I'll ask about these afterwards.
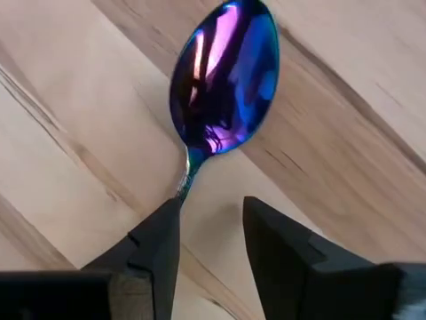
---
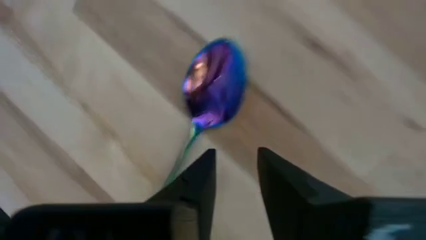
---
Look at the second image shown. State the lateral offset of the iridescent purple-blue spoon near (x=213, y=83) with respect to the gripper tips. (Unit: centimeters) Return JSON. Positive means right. {"right_cm": -1.3}
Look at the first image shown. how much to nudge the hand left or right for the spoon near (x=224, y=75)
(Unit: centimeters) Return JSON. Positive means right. {"right_cm": 0.2}
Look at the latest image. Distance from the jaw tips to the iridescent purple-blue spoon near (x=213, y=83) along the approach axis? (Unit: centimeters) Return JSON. {"value_cm": 1.5}
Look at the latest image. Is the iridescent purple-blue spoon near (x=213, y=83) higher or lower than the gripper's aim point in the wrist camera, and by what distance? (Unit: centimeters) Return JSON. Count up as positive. {"up_cm": 3.4}
